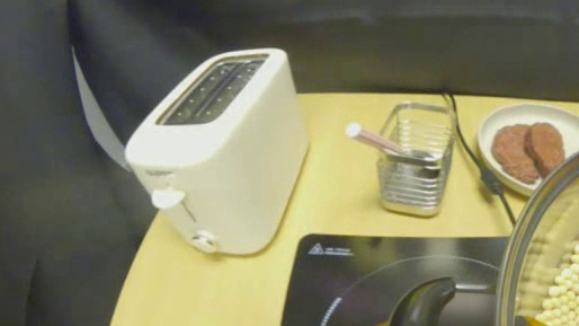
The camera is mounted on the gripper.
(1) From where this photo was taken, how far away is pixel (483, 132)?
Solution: 45.2 cm
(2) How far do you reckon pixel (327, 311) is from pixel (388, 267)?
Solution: 7.2 cm
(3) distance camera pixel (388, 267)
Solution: 30.2 cm
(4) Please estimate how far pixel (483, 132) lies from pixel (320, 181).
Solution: 24.4 cm
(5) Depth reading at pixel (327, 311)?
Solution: 28.2 cm
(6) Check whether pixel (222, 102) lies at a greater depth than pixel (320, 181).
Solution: nope
